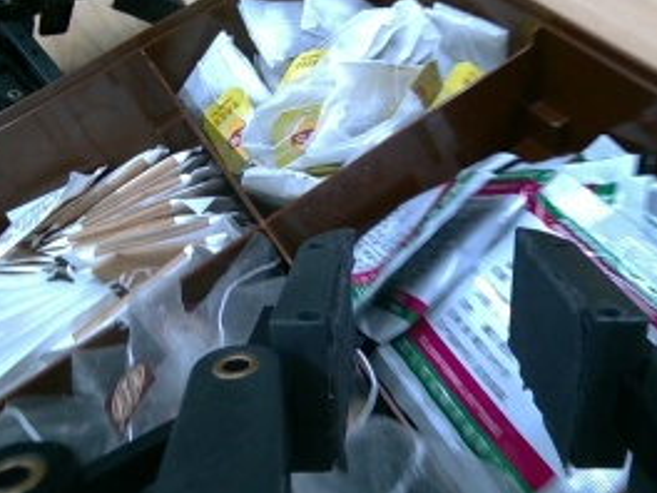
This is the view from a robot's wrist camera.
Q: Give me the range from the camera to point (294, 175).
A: 19.8cm
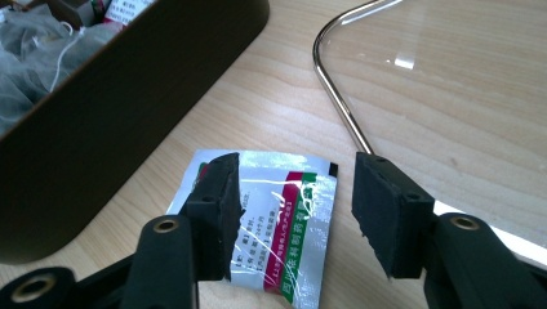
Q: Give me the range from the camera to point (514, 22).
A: 15.9cm
